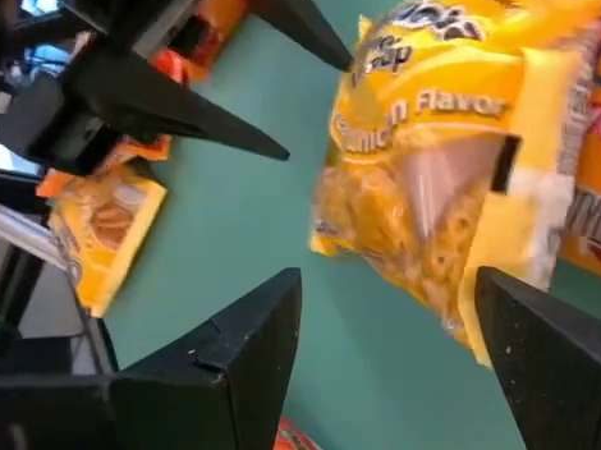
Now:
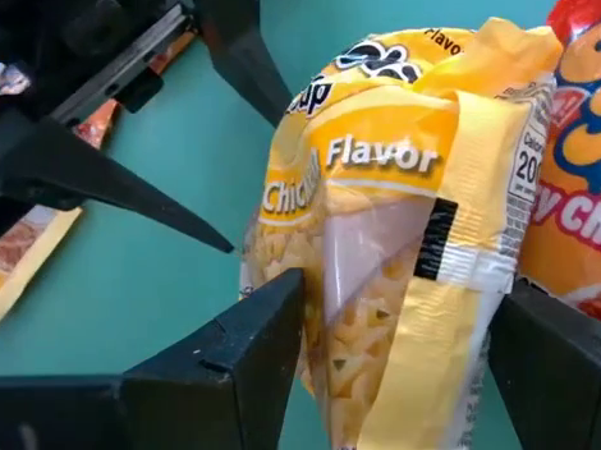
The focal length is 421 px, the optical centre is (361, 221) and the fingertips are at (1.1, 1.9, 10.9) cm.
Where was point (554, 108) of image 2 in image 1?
[595, 41]
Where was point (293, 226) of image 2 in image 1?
[375, 164]
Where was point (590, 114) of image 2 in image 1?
out of view
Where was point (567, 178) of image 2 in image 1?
out of view
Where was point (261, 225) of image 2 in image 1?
[344, 164]
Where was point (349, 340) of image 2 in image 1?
[444, 242]
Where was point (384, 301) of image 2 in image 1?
[465, 214]
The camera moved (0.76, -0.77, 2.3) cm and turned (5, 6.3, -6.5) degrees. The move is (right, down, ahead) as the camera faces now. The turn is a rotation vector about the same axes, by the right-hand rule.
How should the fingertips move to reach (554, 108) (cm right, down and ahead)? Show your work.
In image 1: (595, 41)
Lens distortion: too large to triangulate
Estimated depth ≈ 11.1 cm
Right of the camera = (x - centre x) · depth / focal length = (554 - 361) · 11.1 / 421 = 5.1 cm
Down from the camera = (y - centre y) · depth / focal length = (108 - 221) · 11.1 / 421 = -3.0 cm
Offset = (right, down, depth) - fingertips = (5.1, -3.0, 11.1) - (1.1, 1.9, 10.9) = (4.0, -4.9, 0.2) cm
Is that point where the fingertips would close? no
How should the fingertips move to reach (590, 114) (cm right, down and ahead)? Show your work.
In image 1: out of view, so can't triangulate
Estimated depth ≈ 10.2 cm
Right of the camera = (x - centre x) · depth / focal length = (590 - 361) · 10.2 / 421 = 5.5 cm
Down from the camera = (y - centre y) · depth / focal length = (114 - 221) · 10.2 / 421 = -2.6 cm
Offset = (right, down, depth) - fingertips = (5.5, -2.6, 10.2) - (1.1, 1.9, 10.9) = (4.4, -4.5, -0.7) cm
Is that point where the fingertips would close? no
